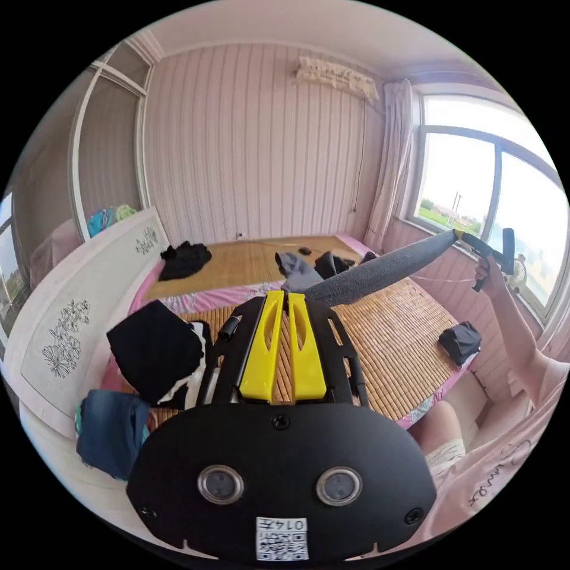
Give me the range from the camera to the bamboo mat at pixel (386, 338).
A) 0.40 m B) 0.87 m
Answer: B
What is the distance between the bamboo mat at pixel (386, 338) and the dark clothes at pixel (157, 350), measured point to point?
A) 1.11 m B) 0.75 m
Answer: A
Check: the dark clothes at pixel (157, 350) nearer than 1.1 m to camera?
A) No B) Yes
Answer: B
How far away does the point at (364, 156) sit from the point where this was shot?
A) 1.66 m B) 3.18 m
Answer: A
